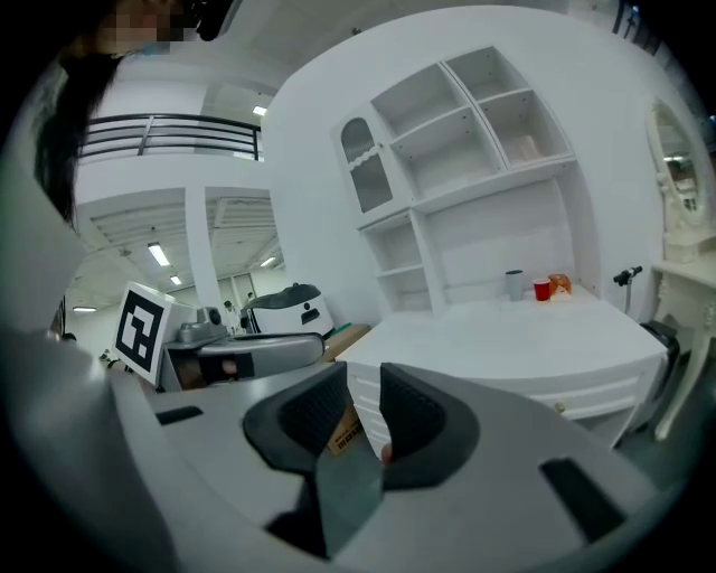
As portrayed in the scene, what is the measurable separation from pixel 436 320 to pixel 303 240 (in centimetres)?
135.8

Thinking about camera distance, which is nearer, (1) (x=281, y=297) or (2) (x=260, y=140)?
(1) (x=281, y=297)

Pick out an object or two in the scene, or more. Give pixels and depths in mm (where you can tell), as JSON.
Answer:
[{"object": "small red plastic cup", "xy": [543, 290]}, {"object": "grey-blue cup", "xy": [512, 283], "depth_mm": 558}]

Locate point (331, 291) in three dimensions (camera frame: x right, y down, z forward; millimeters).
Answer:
(-258, 76, 1460)

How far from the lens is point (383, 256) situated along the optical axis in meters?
0.94

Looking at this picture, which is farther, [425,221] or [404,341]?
[425,221]

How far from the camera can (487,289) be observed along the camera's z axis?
74.8cm

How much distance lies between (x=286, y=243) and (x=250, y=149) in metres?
1.66

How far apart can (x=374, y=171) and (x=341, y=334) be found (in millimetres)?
981

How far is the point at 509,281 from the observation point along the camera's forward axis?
1.875 ft

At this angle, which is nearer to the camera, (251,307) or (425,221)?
(425,221)

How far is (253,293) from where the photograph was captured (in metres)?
5.47

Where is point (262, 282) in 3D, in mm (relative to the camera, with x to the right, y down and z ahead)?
(-3492, -11, 5470)

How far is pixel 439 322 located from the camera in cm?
67.1

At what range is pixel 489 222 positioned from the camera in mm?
681

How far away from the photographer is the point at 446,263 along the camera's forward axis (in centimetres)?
85.8

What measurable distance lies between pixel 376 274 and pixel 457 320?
0.44 metres

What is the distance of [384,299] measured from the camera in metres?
0.89
